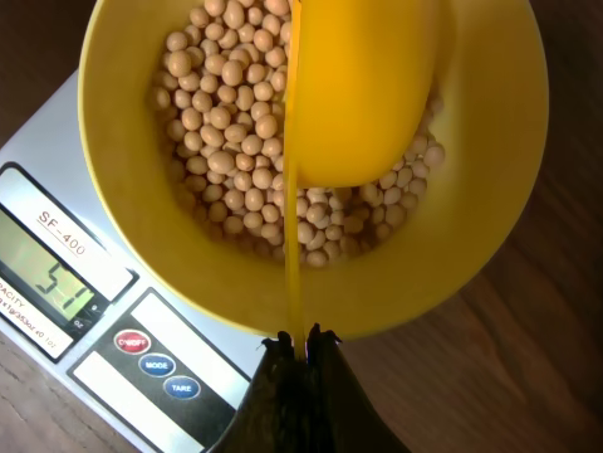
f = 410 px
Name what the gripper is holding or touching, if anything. The handle of a yellow scoop
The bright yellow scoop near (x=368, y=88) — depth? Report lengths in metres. roughly 0.095 m
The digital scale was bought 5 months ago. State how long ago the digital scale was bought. 5 months ago
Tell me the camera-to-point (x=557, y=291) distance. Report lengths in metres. roughly 0.206 m
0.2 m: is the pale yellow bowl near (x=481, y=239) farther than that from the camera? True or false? false
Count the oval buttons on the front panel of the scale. There are three oval buttons on the panel.
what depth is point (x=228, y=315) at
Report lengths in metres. roughly 0.105 m
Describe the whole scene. A yellow bowl containing small, round beige beans sits on a digital kitchen scale on a dark wooden surface. A yellow scoop is over the beans, with its thin handle running down to a black gripper at the bottom of the view.
